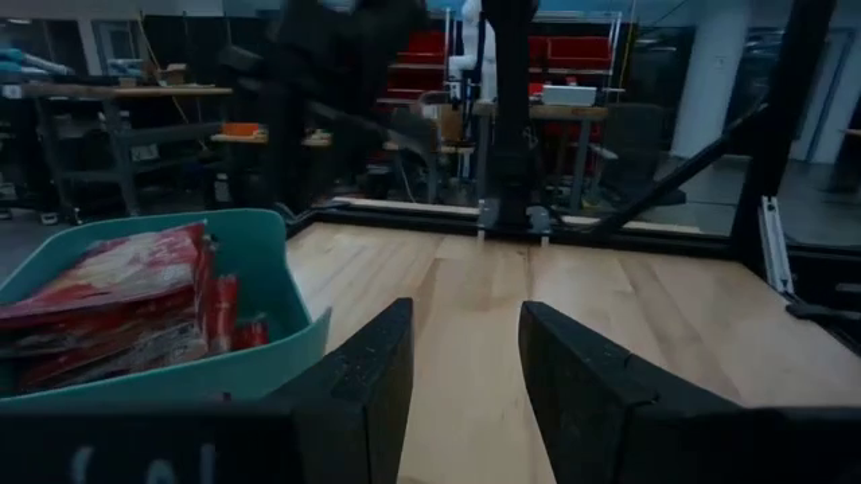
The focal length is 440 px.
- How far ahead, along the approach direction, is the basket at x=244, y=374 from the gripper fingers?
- 9.4 centimeters
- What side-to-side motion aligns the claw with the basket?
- 11.0 centimeters to the left
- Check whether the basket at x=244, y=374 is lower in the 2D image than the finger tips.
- yes
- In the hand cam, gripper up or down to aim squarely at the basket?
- down
